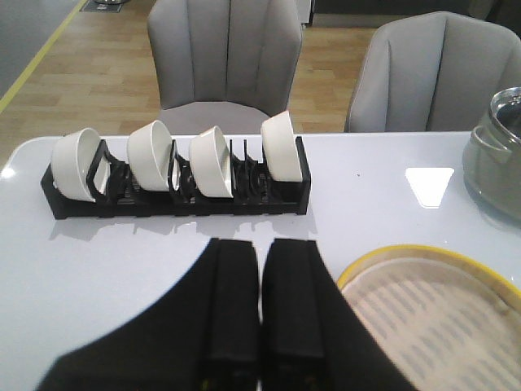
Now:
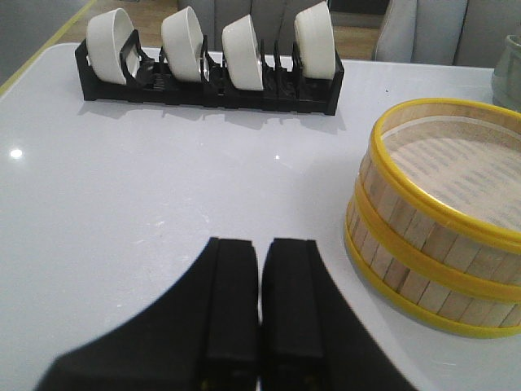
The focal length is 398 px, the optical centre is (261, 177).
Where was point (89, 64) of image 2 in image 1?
[55, 188]
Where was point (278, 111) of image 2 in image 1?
[250, 214]
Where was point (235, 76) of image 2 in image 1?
[203, 186]
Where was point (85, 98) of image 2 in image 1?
[56, 217]
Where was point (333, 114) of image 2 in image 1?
[304, 213]
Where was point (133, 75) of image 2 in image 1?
[102, 190]
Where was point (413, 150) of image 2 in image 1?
[374, 303]
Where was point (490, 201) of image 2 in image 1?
[445, 373]
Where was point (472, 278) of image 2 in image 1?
out of view
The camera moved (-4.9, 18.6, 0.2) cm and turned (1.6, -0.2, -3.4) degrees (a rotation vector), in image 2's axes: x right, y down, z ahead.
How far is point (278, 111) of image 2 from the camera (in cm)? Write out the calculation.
Same point in image 1: (250, 214)
Lens distortion: small
With the camera's turn undone = (250, 214) rotated by (-1.6, 0.2, 3.4) degrees = (249, 225)
Parallax in y = 225 - 111 = 114 px
Pixels from centre = 225 - 177 = 48 px
Depth = (focal length * move down - pixels from centre * move ahead) / parallax = (398 * 18.6 - 48 * 0.2) / 114 = (7402.8 - 9.6) / 114 = 7393.2 / 114 = 64.9 cm
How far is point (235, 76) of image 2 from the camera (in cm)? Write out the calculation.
Same point in image 1: (203, 186)
Lens distortion: small
With the camera's turn undone = (203, 186) rotated by (-1.6, 0.2, 3.4) degrees = (204, 194)
Parallax in y = 194 - 76 = 118 px
Pixels from centre = 194 - 177 = 17 px
Depth = (focal length * move down - pixels from centre * move ahead) / parallax = (398 * 18.6 - 17 * 0.2) / 118 = (7402.8 - 3.4) / 118 = 7399.4 / 118 = 62.7 cm
